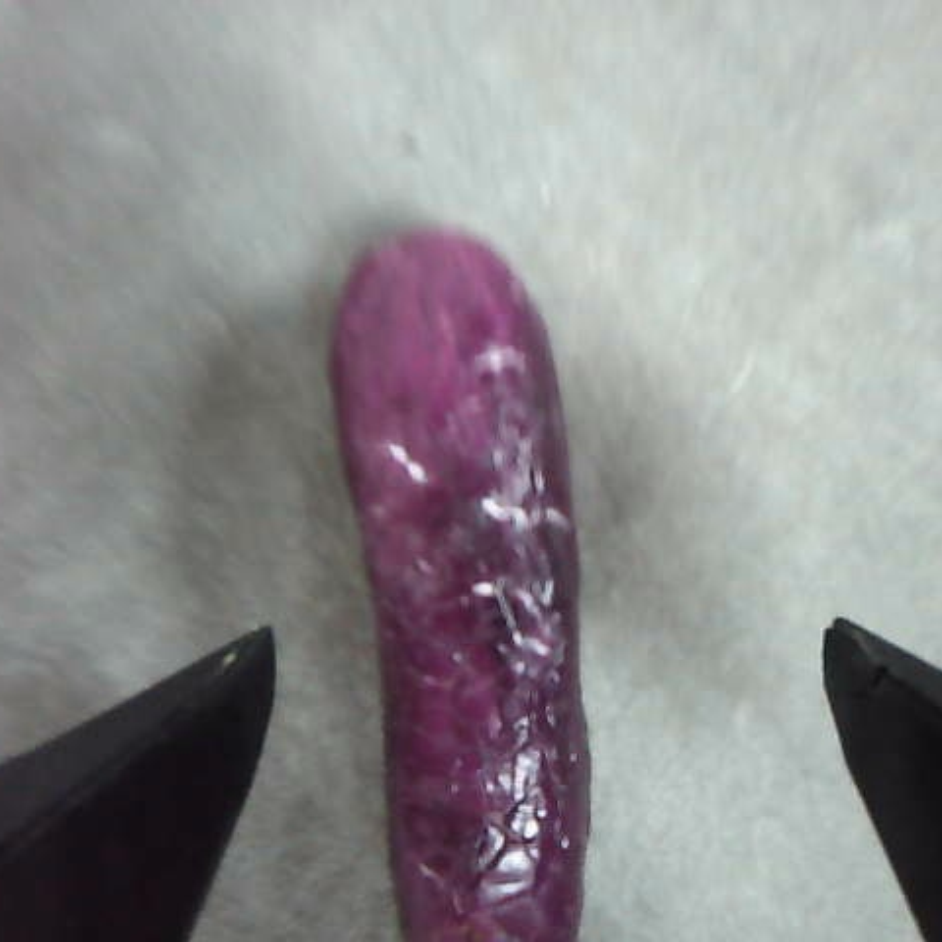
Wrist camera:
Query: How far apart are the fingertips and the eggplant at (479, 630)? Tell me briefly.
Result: About 13 mm straight-line.
